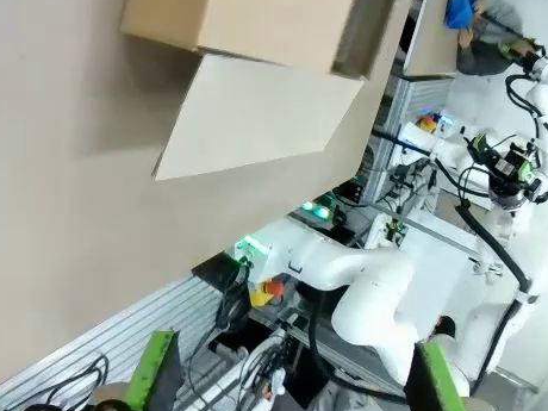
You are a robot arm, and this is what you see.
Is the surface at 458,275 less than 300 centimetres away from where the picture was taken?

yes

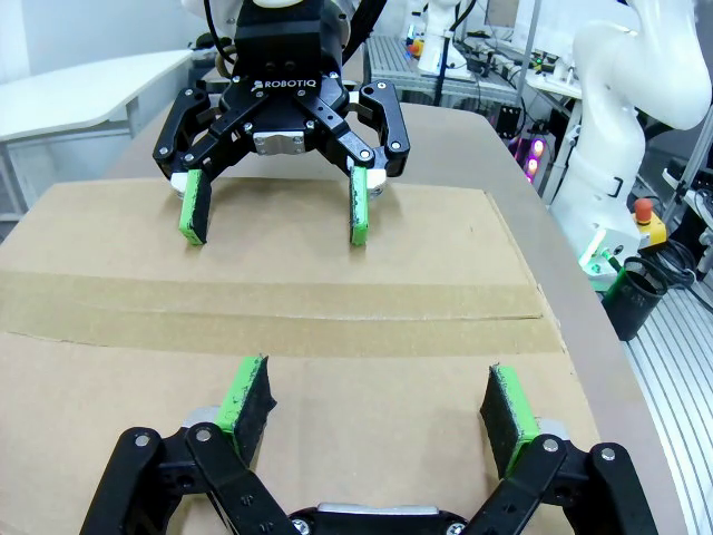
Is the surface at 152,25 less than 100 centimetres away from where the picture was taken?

no

